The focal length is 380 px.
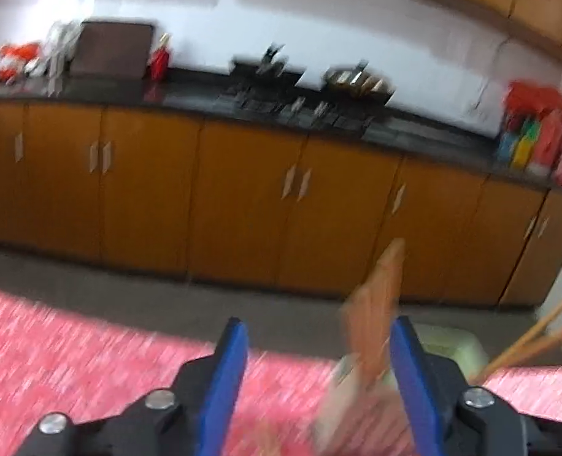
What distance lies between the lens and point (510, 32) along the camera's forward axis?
1.547 meters

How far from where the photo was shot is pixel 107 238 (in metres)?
1.472

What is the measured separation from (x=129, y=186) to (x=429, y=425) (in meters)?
1.460

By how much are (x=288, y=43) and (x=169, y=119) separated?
78.9 cm

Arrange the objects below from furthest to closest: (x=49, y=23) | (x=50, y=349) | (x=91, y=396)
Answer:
(x=49, y=23) → (x=50, y=349) → (x=91, y=396)

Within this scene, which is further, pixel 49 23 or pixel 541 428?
pixel 49 23

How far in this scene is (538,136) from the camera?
161.4 centimetres

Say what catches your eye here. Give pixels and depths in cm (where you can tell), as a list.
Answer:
- utensil holder [362,418]: 29.8 cm
- table [15,388]: 31.7 cm
- wooden spatula [377,314]

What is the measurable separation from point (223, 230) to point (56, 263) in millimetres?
832

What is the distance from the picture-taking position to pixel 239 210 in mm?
1449

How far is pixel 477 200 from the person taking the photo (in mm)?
1476

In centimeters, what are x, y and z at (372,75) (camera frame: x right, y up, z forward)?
(37.0, 64.2, 144.9)

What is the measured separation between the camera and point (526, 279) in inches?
66.40

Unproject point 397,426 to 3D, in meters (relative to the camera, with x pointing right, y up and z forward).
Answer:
(0.107, -0.189, 0.310)

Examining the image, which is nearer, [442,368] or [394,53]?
[442,368]

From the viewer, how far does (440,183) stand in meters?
1.435

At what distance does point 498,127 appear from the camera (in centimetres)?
189.6

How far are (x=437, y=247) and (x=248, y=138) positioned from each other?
939 mm
